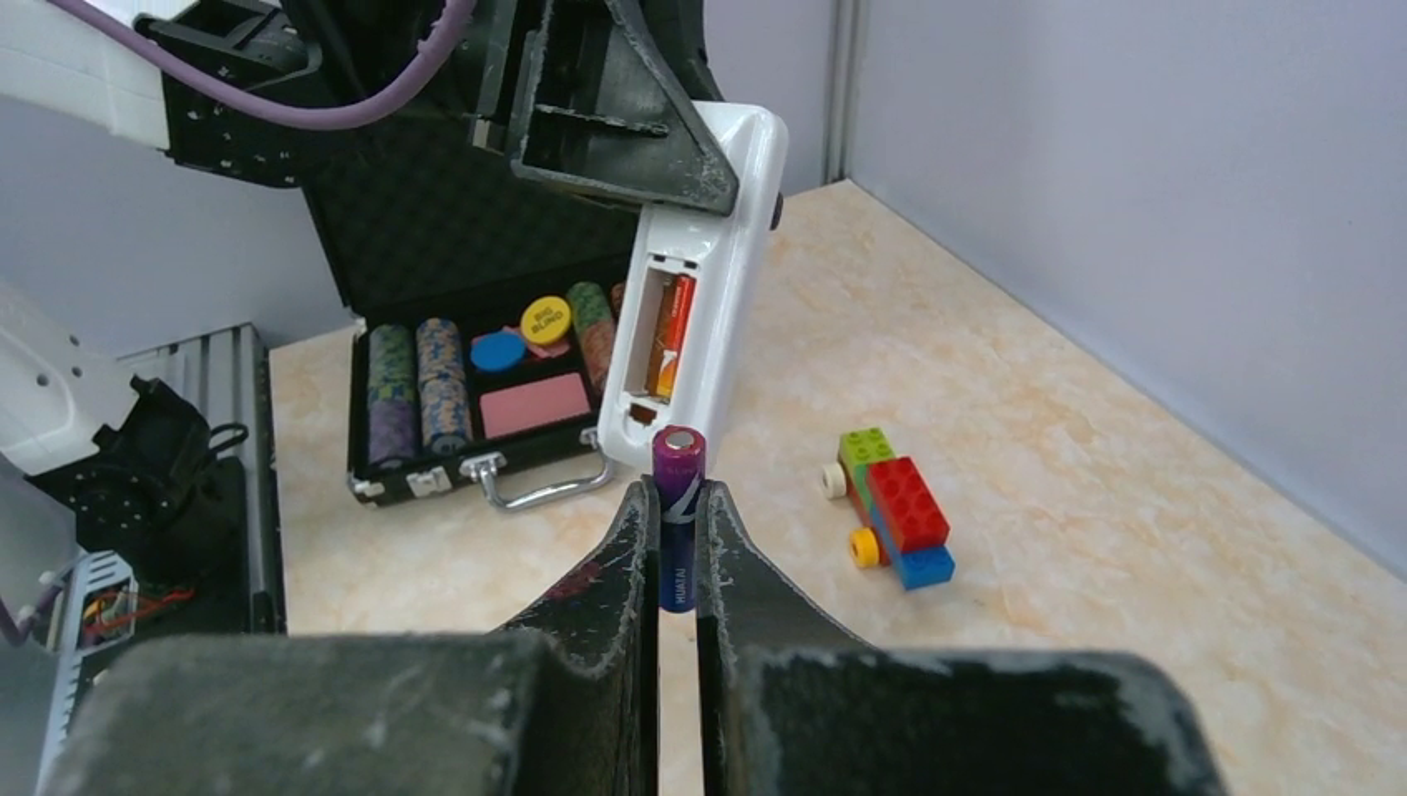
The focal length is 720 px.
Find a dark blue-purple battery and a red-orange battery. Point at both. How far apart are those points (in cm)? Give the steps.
Dark blue-purple battery: at (681, 446), depth ≈ 13.7 cm
Red-orange battery: at (681, 302), depth ≈ 24.7 cm
Offset across the image ≈ 4.3 cm
Depth offset = 24.7 - 13.7 = 11.0 cm
Straight-line distance = √(offset across the image² + depth offset²) = √(4.3² + 11.0²) = 11.8 cm
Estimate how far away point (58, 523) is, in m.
0.576
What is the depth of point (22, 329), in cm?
39.0
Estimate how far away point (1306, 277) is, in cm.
49.6
